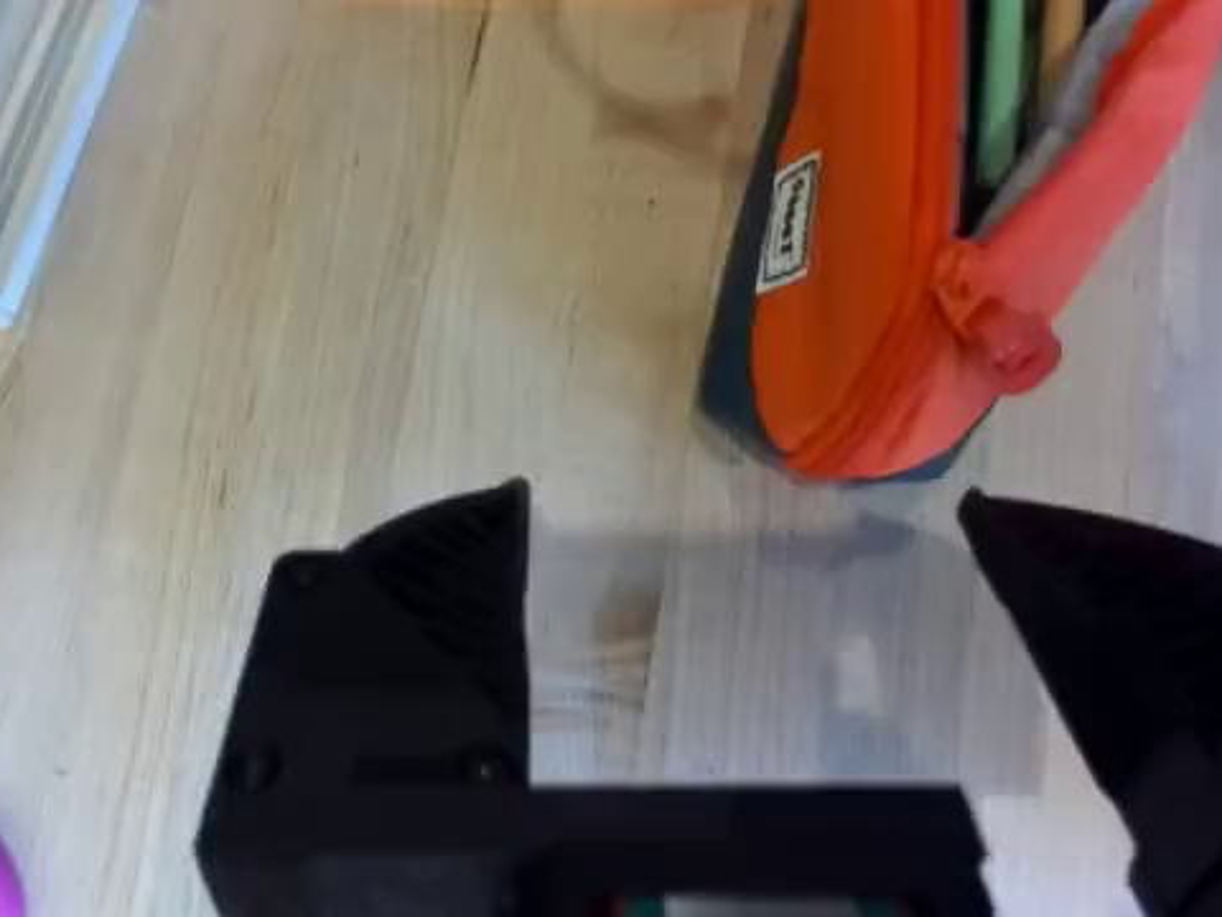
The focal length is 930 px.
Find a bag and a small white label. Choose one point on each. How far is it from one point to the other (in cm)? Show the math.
Bag: at (889, 306), depth ~ 22.0 cm
Small white label: at (787, 240), depth ~ 26.1 cm
Offset in the image plane ~ 2.9 cm
Depth offset = 26.1 - 22.0 = 4.1 cm
Straight-line distance = sqrt(offset in the image plane**2 + depth offset**2) = sqrt(2.9**2 + 4.1**2) = 5.0 cm
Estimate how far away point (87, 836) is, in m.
0.294
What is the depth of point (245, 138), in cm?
33.0
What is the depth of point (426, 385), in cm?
30.7
